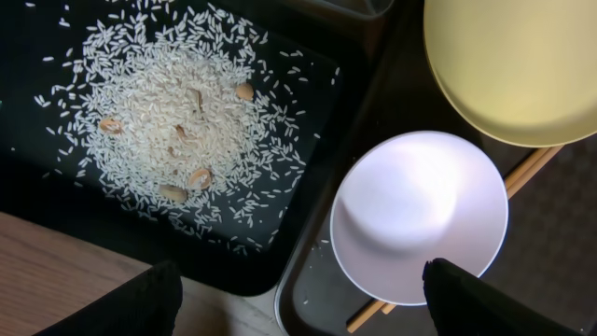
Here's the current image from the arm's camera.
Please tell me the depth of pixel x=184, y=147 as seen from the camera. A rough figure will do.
22cm.
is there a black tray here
Yes.
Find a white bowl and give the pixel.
x=421, y=215
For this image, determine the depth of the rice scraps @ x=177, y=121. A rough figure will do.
21cm.
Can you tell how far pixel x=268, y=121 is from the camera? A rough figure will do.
23cm.
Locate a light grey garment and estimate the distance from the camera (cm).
Not in this picture.
